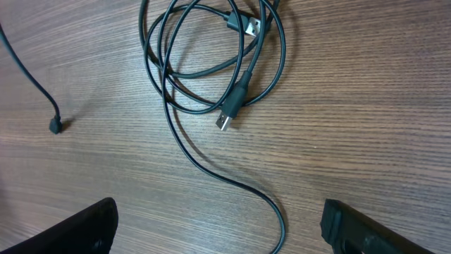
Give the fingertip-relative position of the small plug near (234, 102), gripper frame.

Right 0.008 m, up 0.015 m, forward 0.093 m

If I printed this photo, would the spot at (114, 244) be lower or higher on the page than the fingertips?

Lower

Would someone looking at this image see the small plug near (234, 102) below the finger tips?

No

